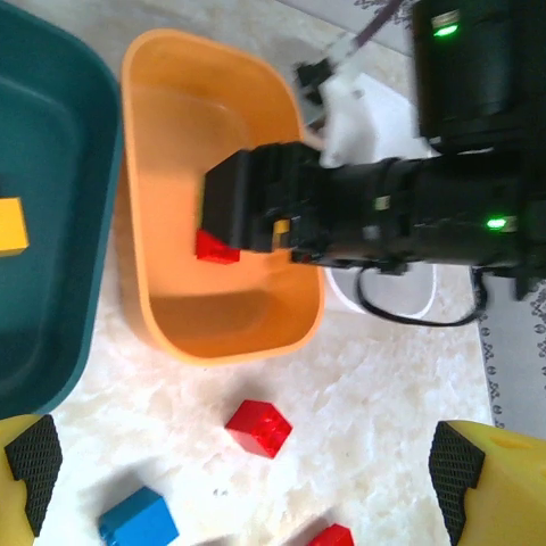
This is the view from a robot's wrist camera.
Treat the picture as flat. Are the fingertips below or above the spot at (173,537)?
Above
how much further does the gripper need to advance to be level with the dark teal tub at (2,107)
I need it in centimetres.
26.1
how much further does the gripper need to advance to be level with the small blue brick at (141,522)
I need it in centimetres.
12.3
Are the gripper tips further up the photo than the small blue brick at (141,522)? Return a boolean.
True
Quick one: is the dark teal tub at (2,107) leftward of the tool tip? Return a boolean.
True
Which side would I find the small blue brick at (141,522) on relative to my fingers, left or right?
left
